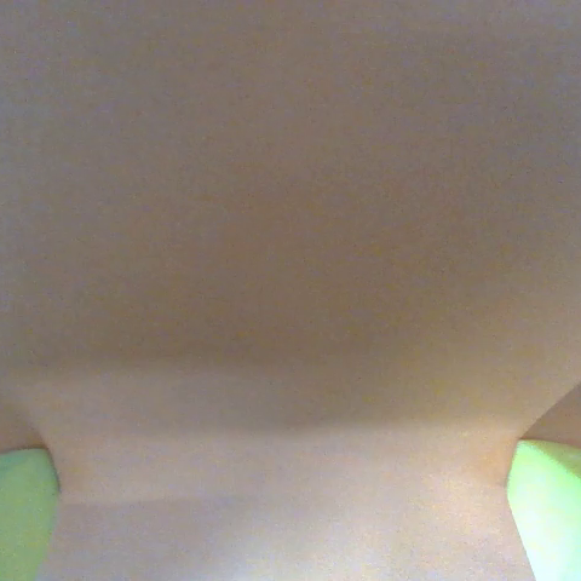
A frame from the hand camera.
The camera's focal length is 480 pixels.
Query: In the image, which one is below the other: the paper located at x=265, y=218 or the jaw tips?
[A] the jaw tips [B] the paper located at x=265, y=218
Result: [A]
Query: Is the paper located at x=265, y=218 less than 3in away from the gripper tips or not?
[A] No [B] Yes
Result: [B]
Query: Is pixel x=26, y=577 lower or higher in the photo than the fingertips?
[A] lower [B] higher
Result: [A]
